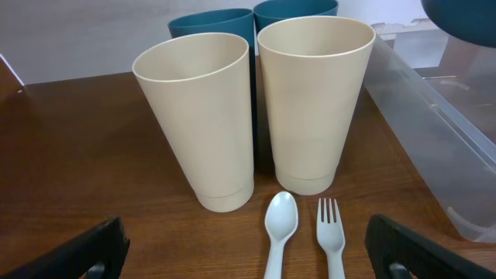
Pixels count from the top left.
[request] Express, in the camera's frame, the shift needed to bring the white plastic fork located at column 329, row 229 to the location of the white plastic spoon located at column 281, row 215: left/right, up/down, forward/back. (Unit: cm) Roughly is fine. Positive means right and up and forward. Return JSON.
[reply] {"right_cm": -5, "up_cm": 1, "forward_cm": 1}
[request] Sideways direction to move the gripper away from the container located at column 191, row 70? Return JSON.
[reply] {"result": "right"}
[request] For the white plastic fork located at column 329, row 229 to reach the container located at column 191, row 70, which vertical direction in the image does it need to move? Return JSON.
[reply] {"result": "up"}
